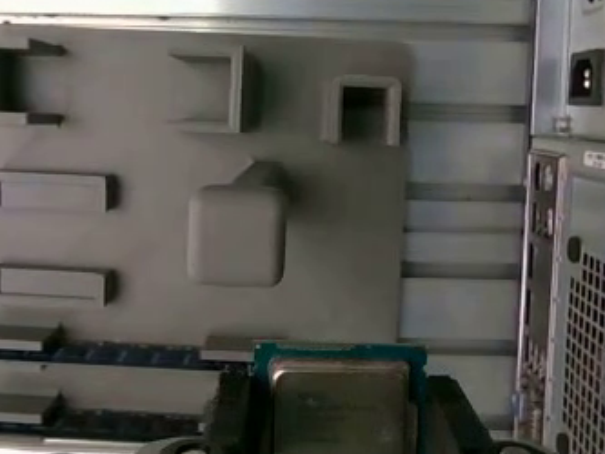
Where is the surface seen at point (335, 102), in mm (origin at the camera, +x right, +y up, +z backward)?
(14, 54, -308)

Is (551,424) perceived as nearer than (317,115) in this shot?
Yes

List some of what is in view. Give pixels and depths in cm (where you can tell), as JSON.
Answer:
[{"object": "cpu", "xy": [335, 431], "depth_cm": 15.8}, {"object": "grey fixture tray", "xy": [188, 182]}]

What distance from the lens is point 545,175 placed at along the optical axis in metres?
0.323

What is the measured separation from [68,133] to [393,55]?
0.164 meters

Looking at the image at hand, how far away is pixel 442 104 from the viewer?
0.352 metres

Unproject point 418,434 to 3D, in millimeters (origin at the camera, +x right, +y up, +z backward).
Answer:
(25, -45, -160)

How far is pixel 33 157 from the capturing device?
35.3 cm

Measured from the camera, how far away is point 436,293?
0.367 m

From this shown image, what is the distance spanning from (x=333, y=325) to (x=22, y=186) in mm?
166

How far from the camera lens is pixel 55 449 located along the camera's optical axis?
36.6 centimetres

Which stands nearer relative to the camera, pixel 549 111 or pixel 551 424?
pixel 551 424

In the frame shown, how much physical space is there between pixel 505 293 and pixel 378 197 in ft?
0.268

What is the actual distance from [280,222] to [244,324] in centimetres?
15.8

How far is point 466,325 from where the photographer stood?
1.210 feet

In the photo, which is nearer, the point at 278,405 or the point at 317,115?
the point at 278,405

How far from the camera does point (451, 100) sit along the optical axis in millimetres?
351

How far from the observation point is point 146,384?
1.215 feet
